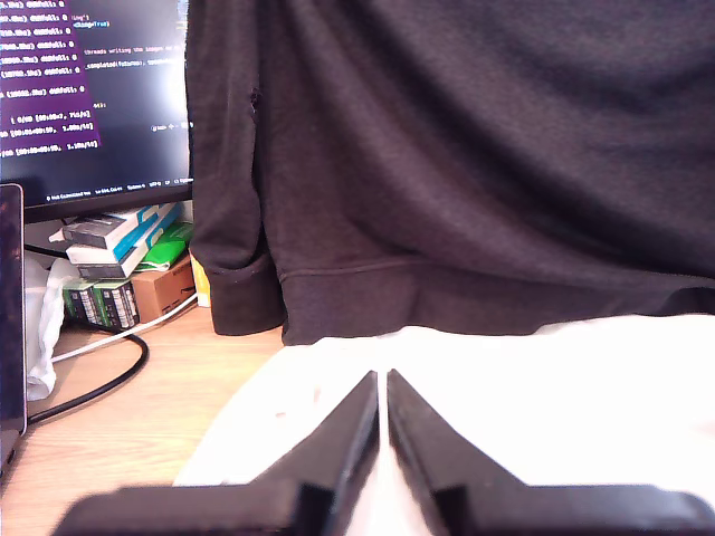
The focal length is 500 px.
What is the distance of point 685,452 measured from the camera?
0.31 m

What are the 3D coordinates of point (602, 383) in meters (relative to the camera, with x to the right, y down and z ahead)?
(0.182, 0.089, 0.383)

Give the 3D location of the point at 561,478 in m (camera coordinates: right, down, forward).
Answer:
(0.120, 0.128, 0.306)

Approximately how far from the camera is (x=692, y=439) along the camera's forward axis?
1.062 ft

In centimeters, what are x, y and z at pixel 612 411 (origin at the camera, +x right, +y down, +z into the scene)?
(17.5, 10.2, 35.5)

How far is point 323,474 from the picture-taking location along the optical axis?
82 mm

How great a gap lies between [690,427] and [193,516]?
374mm

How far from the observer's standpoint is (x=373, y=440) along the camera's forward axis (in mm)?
112

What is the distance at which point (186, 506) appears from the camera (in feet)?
0.18

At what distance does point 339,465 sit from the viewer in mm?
84

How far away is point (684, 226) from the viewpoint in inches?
16.88

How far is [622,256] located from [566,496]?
0.44m

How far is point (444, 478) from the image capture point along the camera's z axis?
7.9 centimetres

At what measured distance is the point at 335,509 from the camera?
7.6 centimetres
